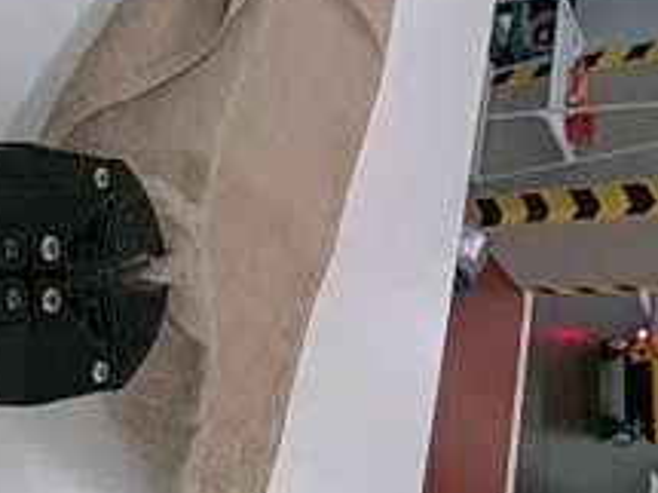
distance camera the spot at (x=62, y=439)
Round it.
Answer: 33 cm
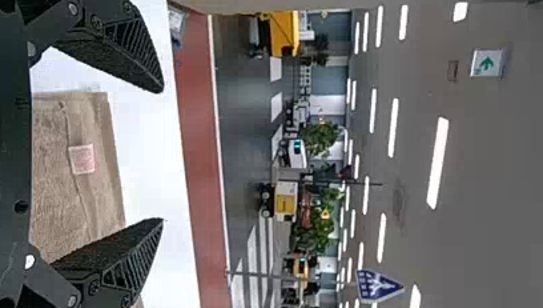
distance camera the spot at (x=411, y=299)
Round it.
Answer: 467 cm
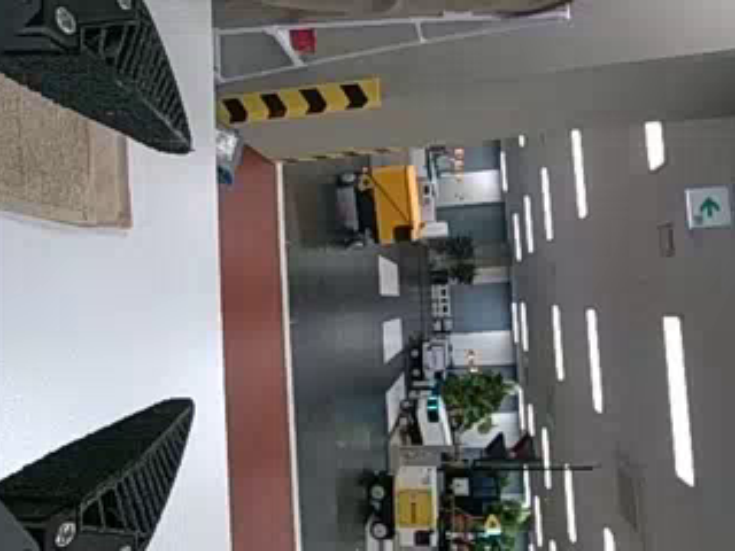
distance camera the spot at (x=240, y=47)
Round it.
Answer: 230 cm
